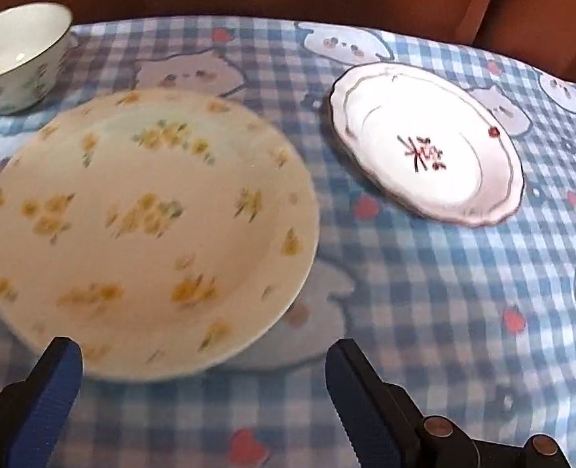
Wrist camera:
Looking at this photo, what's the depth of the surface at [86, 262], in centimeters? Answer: Looks like 22.1 centimeters.
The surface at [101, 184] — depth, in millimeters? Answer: Maybe 251 millimeters.
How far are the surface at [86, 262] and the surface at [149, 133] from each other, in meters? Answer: Estimated: 0.104 meters.
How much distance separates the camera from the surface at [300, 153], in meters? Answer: It's about 0.310 meters away.
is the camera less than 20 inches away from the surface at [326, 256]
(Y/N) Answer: Y
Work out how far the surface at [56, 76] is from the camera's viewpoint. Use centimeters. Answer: The surface at [56, 76] sits about 27.2 centimeters away.
